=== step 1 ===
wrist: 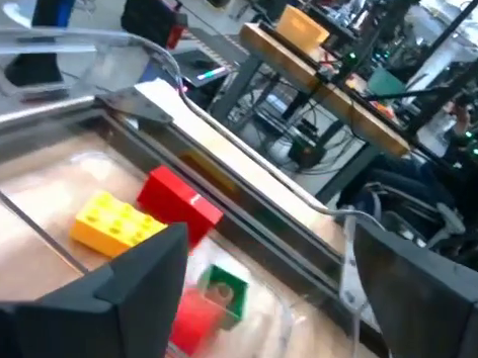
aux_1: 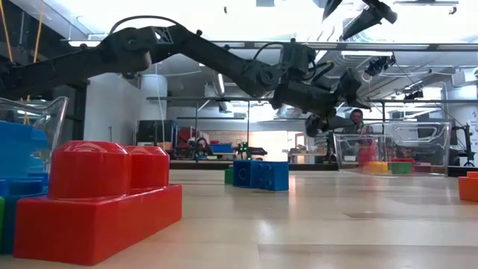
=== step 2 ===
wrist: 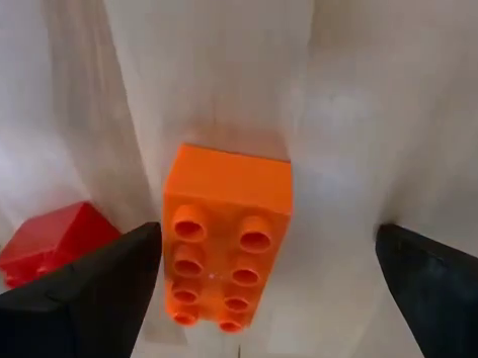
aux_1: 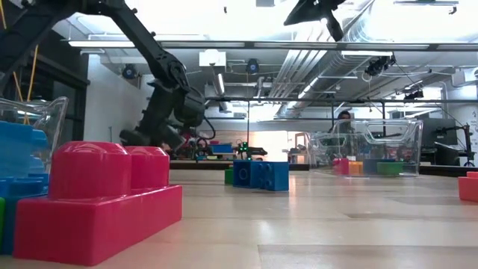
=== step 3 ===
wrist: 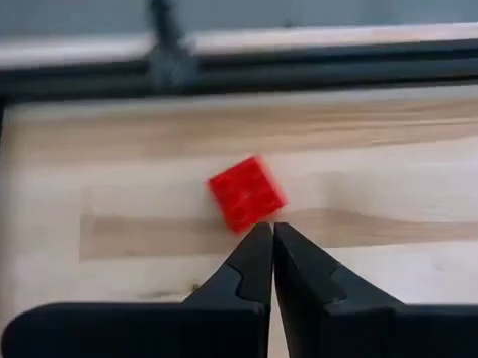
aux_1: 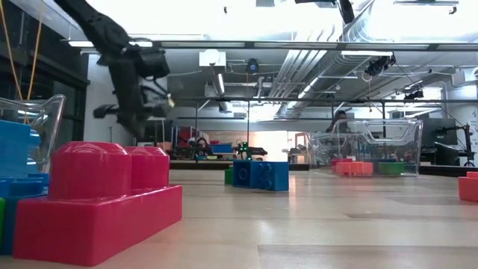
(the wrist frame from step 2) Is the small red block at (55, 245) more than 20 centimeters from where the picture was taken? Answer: nope
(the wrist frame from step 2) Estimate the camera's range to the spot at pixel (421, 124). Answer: 7.2 centimeters.
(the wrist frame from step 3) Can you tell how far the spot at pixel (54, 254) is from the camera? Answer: 17.7 centimeters from the camera.
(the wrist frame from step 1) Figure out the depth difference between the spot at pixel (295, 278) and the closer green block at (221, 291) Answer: By about 6.7 centimeters.
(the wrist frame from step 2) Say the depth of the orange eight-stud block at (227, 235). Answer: About 7.9 centimeters.
